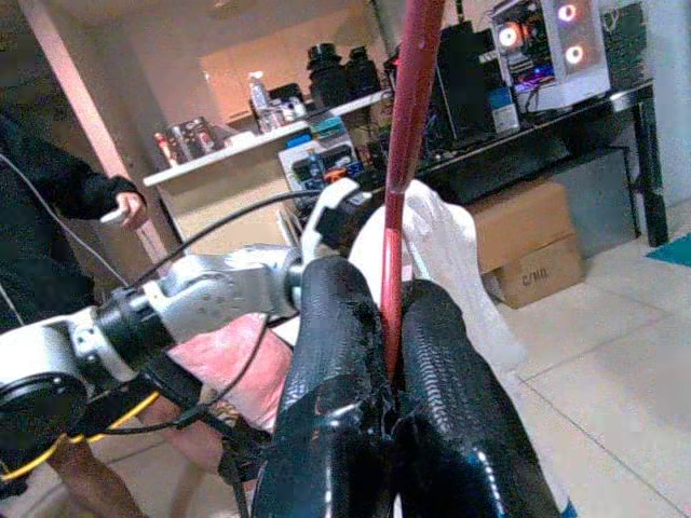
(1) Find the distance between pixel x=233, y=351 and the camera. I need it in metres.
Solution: 0.92 m.
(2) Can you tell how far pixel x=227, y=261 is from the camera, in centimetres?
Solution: 38 cm.
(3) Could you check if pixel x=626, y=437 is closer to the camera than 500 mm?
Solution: No.
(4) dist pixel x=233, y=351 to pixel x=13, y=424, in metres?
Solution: 0.63 m.
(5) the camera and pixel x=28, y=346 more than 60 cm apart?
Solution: No.
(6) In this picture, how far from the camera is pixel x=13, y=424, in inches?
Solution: 12 in.
